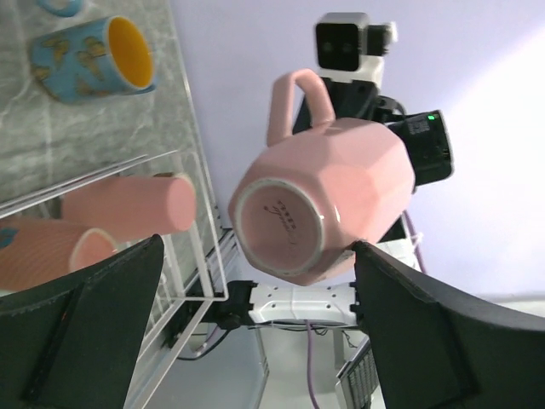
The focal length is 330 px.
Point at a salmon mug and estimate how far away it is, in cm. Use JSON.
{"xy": [328, 187], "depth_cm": 14.0}
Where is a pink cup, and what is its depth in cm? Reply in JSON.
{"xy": [134, 208], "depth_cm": 35.2}
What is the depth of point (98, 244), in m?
0.285
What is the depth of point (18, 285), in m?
0.266
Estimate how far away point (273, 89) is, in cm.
18.8
